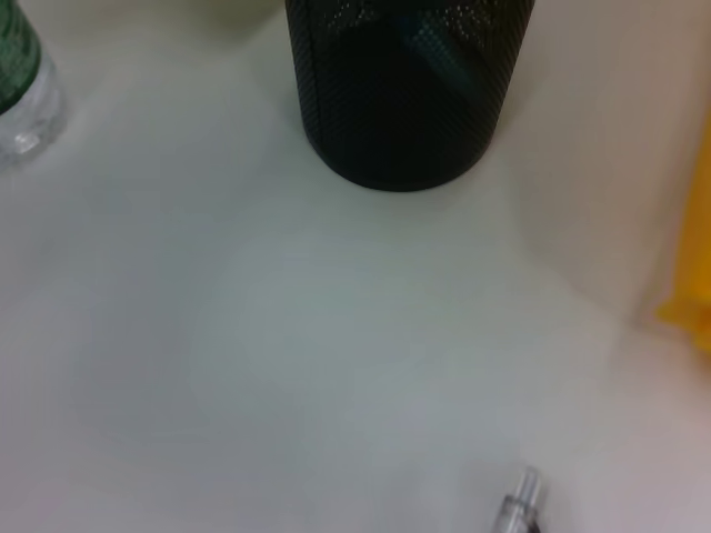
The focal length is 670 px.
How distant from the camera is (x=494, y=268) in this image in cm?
24.7

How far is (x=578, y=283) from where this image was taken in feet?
0.802

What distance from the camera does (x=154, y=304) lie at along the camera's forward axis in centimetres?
24.2

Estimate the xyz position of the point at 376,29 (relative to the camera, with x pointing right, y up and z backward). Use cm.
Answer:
(0.4, 6.5, -18.3)

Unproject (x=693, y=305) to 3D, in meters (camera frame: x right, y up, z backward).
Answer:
(0.091, -0.010, -0.186)

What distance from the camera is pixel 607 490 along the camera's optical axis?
0.216 m

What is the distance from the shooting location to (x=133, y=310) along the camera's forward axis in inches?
9.49

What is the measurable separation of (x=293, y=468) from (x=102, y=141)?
0.491 ft

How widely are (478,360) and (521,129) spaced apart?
99 mm

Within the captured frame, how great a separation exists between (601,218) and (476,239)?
0.159 ft

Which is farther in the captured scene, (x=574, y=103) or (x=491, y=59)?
(x=574, y=103)

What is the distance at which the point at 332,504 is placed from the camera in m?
0.214

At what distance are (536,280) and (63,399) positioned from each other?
0.169 meters

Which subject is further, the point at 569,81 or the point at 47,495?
the point at 569,81

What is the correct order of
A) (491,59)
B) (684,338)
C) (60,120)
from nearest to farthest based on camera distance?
(491,59) → (684,338) → (60,120)

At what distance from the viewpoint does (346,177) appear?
260 millimetres

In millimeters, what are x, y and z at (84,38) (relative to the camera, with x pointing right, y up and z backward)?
(-118, 98, -290)

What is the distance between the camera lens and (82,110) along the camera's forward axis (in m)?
0.275

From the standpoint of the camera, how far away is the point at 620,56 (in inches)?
11.24

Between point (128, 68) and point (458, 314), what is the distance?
6.75 inches

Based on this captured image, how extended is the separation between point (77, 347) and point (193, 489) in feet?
0.215

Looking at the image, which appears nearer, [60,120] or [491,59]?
[491,59]

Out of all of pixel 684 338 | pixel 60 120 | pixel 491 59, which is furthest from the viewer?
pixel 60 120
